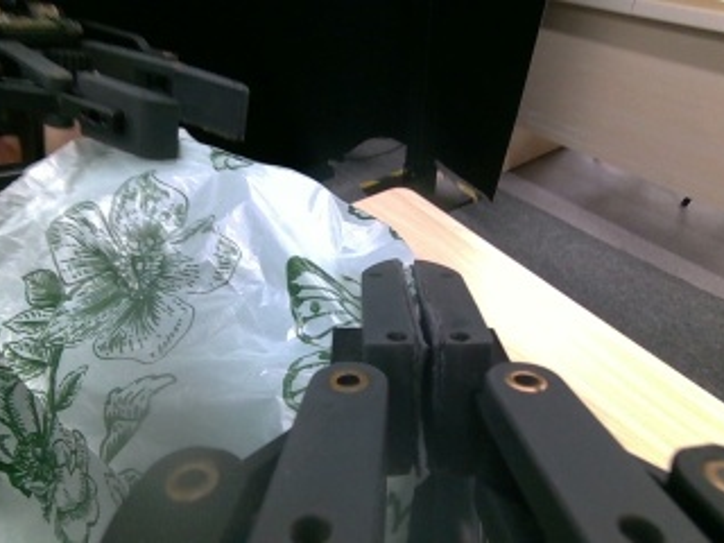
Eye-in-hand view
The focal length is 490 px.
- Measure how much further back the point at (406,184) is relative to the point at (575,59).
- 0.36m.
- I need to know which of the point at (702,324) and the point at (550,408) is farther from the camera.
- The point at (702,324).
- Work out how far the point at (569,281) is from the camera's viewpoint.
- 1.50m.
